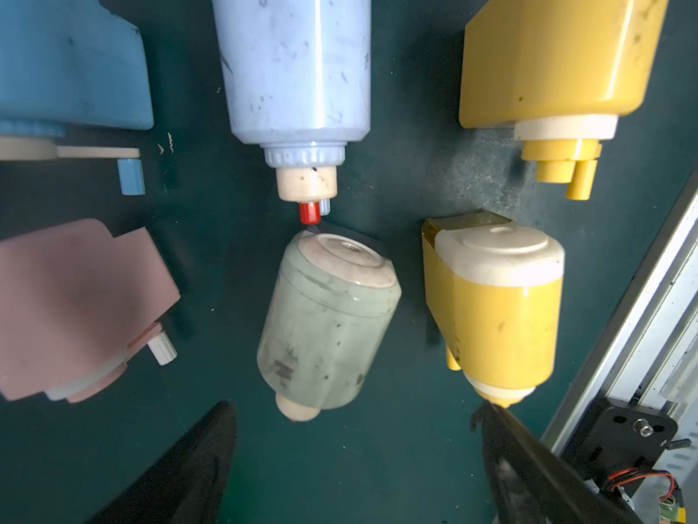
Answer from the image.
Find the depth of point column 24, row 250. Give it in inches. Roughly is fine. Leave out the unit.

5

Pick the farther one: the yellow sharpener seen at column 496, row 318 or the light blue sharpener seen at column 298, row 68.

yellow sharpener

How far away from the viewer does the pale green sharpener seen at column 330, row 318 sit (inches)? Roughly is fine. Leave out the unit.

5

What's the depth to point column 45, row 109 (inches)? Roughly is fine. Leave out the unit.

5

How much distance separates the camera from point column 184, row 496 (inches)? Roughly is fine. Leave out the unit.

3

